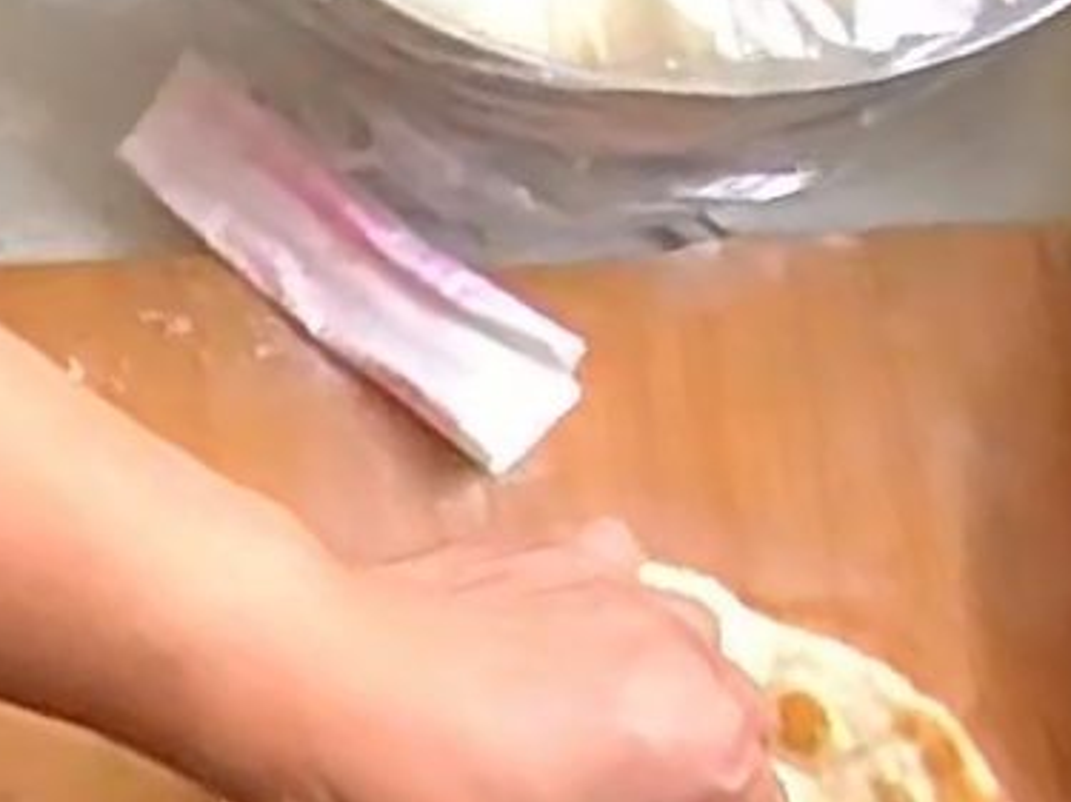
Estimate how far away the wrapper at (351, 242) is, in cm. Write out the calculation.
Endpoints: (142, 113), (558, 425)
True size ~ 13.1 cm
Size in the image = sqrt((558 - 142)**2 + (425 - 113)**2) = 520 px
Focal length ~ 2120 px
Distance = focal length * true size / size in the image = 2120 * 13.1 / 520 = 53.4 cm
